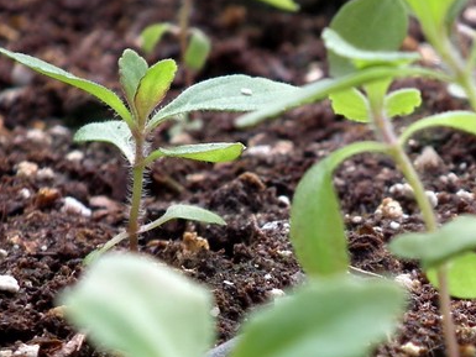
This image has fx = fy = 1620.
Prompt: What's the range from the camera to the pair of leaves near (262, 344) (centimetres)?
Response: The depth is 11.1 cm.

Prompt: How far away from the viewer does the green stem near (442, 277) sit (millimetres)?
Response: About 130 mm.

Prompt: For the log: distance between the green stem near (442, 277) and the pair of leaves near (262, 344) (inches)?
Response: Close to 0.9 in.

